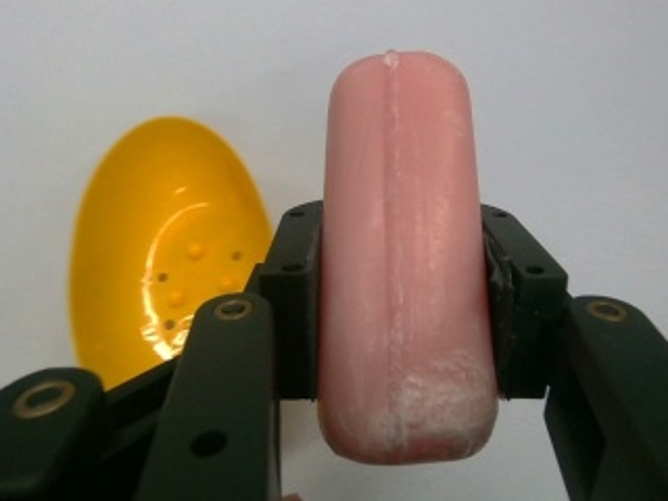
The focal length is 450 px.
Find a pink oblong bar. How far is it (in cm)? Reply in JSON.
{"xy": [406, 366], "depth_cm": 8.0}
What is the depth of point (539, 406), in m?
0.20
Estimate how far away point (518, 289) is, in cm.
7.8
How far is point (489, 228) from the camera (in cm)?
9.7
